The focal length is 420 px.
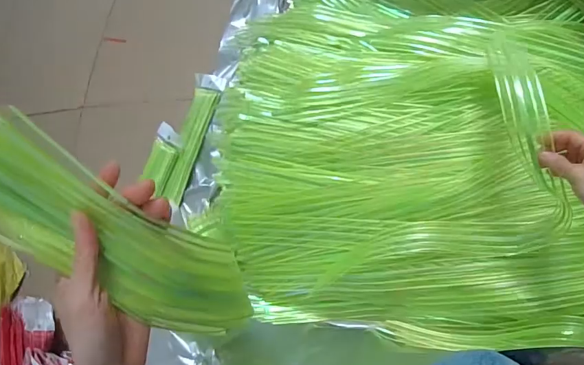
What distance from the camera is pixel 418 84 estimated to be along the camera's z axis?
54.5 cm

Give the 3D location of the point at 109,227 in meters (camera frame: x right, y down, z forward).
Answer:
(-0.113, 0.023, 0.239)

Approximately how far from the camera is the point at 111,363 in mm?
231

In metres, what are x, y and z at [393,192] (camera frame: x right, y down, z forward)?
(0.135, 0.013, 0.555)

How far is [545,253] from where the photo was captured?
0.512 meters

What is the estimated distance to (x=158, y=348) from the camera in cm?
60.0

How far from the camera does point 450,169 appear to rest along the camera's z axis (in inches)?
20.95

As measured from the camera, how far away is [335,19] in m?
0.673

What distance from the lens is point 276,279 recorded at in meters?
0.664

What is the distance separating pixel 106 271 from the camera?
0.807ft

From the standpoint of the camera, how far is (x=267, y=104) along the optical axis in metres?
0.607
